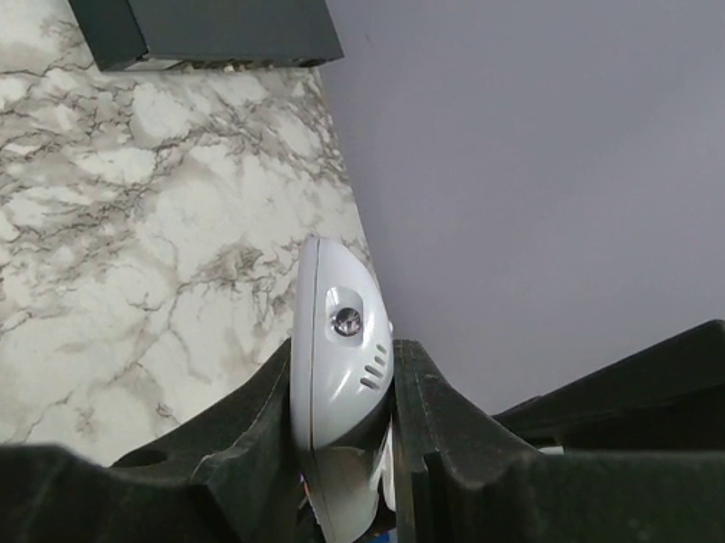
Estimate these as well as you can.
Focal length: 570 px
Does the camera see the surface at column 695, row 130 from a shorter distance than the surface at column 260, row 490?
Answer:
no
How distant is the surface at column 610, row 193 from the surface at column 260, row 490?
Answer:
74.8 cm
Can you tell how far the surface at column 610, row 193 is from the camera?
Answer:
73.2 cm
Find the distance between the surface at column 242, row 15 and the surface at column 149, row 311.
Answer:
29.7 cm
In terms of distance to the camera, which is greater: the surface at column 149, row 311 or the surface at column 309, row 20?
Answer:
the surface at column 309, row 20
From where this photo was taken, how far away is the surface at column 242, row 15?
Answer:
52.1 cm
